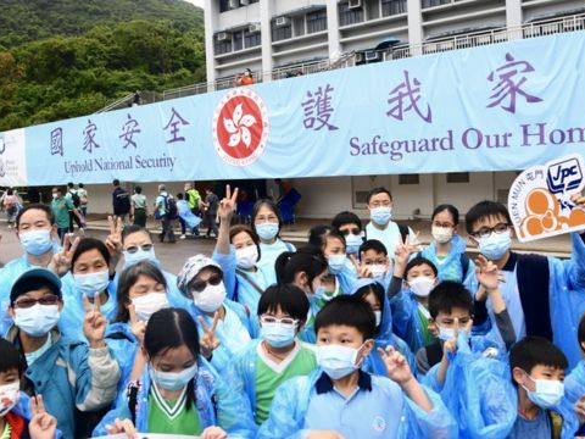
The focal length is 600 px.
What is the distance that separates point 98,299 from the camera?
3644 mm

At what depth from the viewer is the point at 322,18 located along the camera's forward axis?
26941 mm

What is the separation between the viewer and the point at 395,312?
12.2ft

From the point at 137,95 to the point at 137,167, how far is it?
3738 mm

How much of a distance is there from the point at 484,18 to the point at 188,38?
3889 centimetres

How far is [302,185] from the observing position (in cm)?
1919

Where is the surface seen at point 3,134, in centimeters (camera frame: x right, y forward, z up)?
(-1255, 2661, 367)

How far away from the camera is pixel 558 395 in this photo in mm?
2493

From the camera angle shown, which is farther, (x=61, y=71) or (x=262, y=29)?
(x=61, y=71)

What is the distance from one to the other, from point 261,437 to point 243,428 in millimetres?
134

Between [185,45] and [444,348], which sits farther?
[185,45]

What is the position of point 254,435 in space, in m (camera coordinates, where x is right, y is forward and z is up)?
(-0.16, 2.54, -0.91)

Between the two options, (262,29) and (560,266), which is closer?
(560,266)

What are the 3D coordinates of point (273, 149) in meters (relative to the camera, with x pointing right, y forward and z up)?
(-0.48, 15.54, 1.80)

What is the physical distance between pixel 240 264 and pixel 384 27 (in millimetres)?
21859

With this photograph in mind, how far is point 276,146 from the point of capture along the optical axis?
15.5 m

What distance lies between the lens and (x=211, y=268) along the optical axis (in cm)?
345

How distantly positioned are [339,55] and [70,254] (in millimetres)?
17435

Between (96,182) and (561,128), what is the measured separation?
1613 cm

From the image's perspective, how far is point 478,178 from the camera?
50.0 ft

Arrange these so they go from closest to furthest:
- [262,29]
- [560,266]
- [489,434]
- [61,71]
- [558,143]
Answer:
1. [489,434]
2. [560,266]
3. [558,143]
4. [262,29]
5. [61,71]

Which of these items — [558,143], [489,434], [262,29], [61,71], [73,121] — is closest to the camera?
[489,434]

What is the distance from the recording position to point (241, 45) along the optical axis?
3056 centimetres
